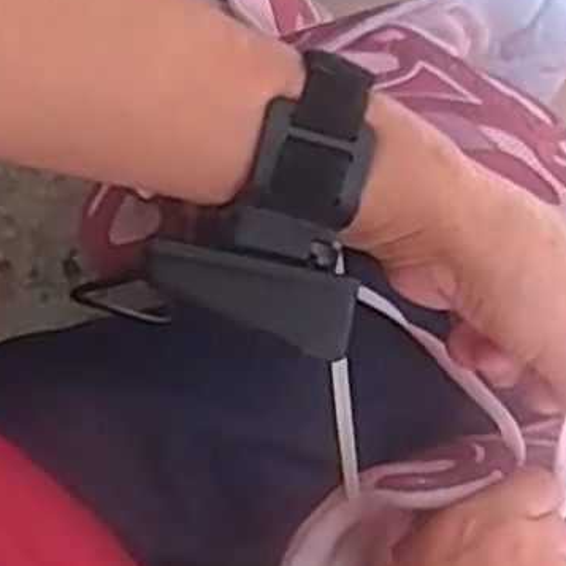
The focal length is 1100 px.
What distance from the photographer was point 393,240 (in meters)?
0.357

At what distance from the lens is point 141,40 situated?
0.322 metres

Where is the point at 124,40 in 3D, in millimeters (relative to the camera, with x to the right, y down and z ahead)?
(-44, -68, 321)

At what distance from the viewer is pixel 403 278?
36.9cm

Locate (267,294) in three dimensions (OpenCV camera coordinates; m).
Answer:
(-0.005, 0.004, 0.361)

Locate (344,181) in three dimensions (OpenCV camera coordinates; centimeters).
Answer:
(1.9, -3.1, 34.0)

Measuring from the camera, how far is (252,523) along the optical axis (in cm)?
47.5

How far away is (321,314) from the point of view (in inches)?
14.21

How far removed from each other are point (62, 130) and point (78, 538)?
160mm

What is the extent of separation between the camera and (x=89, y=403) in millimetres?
459

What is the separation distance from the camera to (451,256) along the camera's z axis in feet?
1.145

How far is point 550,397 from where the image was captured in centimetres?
40.2

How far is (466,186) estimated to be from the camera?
346 mm
